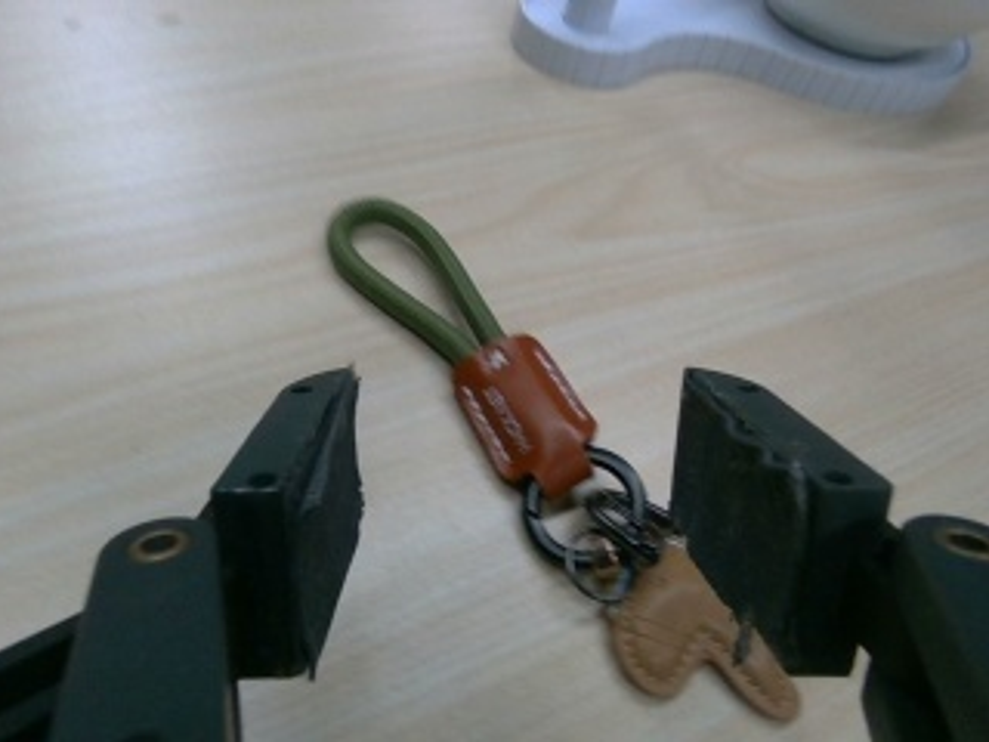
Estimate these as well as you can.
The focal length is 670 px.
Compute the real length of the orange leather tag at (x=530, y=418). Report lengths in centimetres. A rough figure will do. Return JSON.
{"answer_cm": 4}
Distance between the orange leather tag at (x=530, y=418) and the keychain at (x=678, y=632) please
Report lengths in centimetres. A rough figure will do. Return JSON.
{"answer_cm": 5}
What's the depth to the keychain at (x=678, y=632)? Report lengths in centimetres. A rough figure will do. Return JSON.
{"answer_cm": 14}
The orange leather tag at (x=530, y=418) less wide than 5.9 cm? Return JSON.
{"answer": true}
